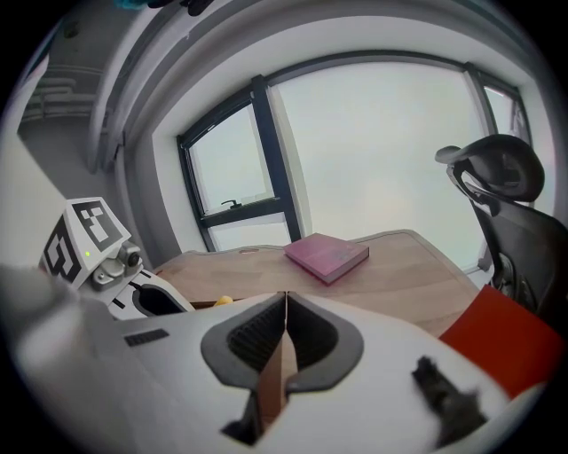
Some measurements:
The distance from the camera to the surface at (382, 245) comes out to 36.7 cm.
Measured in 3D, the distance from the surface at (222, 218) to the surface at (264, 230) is 40.3 cm.
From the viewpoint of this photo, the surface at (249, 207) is 96.7 cm away.
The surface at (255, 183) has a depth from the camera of 95.1 cm.
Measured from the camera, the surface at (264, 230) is 102.3 cm away.
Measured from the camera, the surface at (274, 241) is 102.5 cm away.
